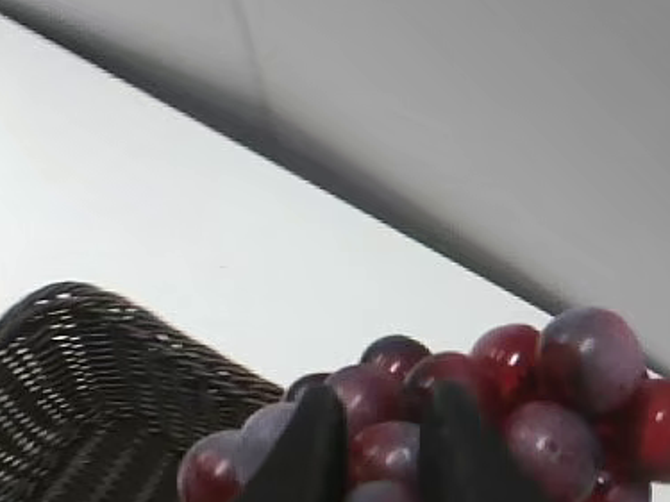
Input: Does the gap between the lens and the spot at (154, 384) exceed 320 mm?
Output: yes
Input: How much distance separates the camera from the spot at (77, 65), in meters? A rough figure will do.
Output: Close to 0.74 m.
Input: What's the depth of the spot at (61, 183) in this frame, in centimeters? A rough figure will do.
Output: Estimated at 67 cm.
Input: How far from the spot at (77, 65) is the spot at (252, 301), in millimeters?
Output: It's about 291 mm.
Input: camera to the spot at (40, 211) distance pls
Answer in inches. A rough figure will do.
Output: I'd estimate 26 in.
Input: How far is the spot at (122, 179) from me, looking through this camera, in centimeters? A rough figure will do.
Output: Depth: 66 cm.
